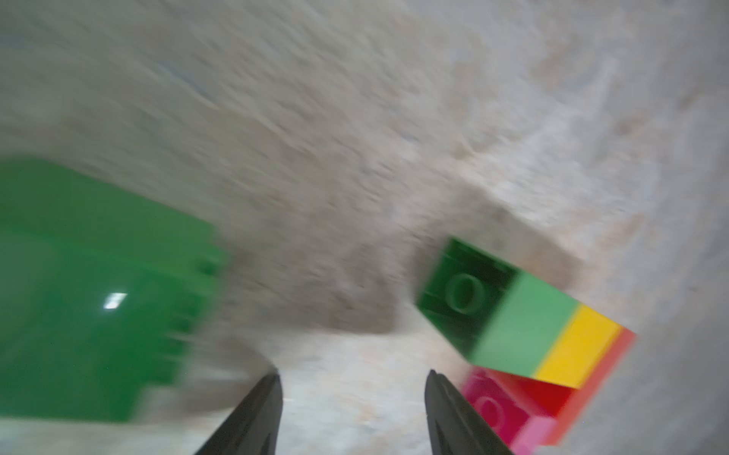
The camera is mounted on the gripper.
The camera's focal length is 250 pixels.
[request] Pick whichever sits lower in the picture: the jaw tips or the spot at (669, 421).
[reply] the spot at (669, 421)
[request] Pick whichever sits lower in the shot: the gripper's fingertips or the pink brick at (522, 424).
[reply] the pink brick at (522, 424)
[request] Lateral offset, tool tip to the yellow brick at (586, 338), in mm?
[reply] right: 92 mm
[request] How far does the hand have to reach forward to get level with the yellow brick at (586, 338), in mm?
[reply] around 11 mm
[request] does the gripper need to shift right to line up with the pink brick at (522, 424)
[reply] yes
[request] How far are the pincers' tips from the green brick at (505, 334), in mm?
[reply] around 55 mm
